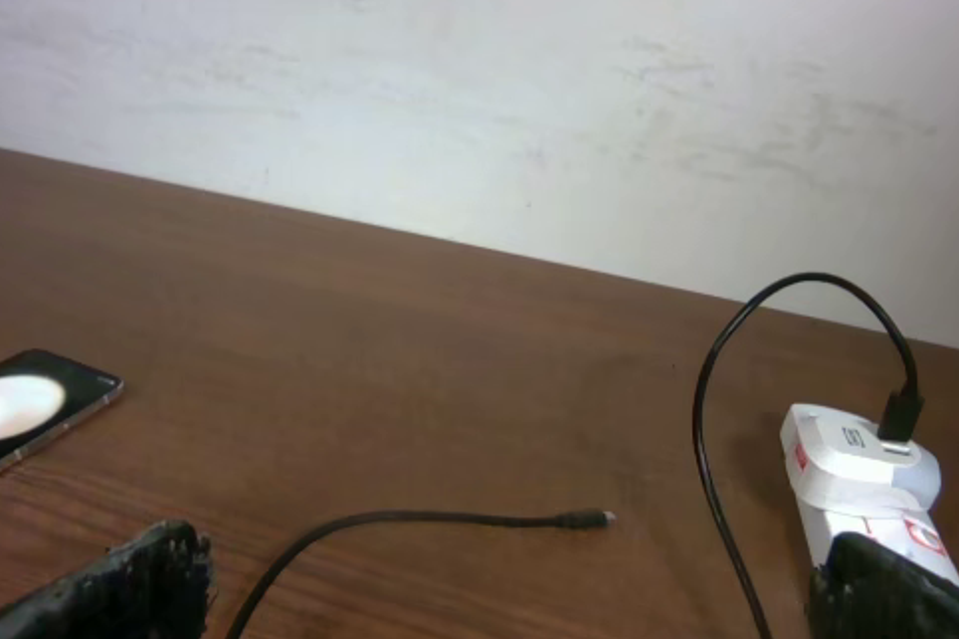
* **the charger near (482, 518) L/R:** Left
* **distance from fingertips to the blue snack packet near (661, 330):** Not found
